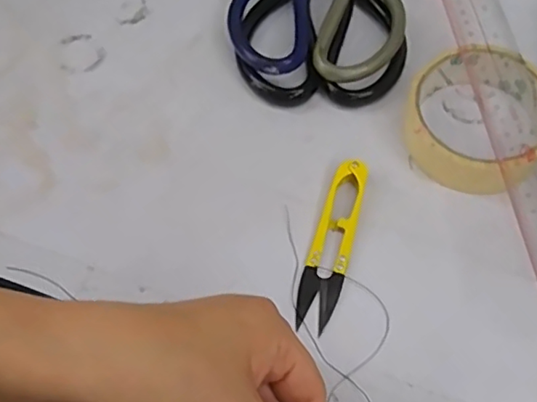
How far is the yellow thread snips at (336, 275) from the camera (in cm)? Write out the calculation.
Endpoints: (345, 160), (298, 329)
Actual span ≈ 9.6 cm
Span in the image = √((345 − 298)² + (329 − 160)²) = 175 px
Focal length ≈ 580 px
Depth = focal length × actual span / span in the image = 580 × 9.6 / 175 = 31.8 cm
